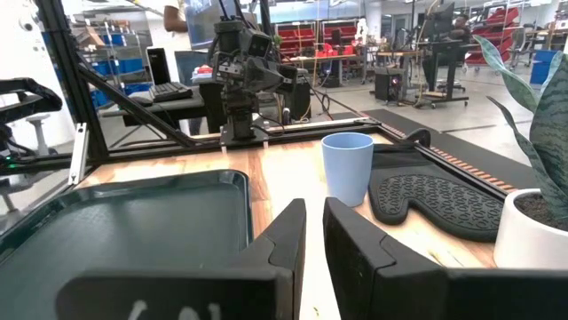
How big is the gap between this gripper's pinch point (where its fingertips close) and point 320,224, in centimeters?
31.6

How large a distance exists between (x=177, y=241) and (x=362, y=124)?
2.111 feet

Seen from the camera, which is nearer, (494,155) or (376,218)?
(376,218)

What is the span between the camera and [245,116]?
0.739m

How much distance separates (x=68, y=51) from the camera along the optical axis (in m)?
0.640

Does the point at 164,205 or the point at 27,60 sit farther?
the point at 27,60

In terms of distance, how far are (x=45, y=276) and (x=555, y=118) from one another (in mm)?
573

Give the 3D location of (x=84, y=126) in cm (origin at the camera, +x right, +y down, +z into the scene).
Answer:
(-49.4, -8.8, 69.5)

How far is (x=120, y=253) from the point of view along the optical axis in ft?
1.282

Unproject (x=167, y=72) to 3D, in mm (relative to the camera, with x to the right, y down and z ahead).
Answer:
(-871, -652, 2077)

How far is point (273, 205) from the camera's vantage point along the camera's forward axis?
1.557ft

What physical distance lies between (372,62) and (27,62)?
482.1cm

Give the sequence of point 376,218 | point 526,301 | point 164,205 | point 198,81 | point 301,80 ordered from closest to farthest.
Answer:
point 526,301 < point 376,218 < point 164,205 < point 301,80 < point 198,81

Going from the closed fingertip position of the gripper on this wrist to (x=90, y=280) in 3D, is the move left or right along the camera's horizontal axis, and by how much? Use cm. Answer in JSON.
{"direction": "left", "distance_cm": 3.5}

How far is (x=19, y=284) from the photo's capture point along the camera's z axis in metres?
0.355

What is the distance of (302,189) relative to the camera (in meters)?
0.522

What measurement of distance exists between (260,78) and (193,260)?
341 millimetres

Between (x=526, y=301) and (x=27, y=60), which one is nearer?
(x=526, y=301)

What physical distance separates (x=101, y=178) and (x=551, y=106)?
0.792m

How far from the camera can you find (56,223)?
48.3cm

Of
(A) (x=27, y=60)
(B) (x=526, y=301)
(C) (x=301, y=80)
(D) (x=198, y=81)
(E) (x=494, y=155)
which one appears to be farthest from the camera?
(A) (x=27, y=60)

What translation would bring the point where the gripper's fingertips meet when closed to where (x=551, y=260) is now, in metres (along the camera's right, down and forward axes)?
(0.226, 0.068, 0.148)

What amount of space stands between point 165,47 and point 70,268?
2085 mm

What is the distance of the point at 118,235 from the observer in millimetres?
433

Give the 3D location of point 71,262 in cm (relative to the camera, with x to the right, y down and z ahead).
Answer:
(-29.0, 13.3, 38.3)

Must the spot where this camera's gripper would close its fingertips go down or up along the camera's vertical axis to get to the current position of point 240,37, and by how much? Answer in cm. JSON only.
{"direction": "up", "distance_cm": 27.5}

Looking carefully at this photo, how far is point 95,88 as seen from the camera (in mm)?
712
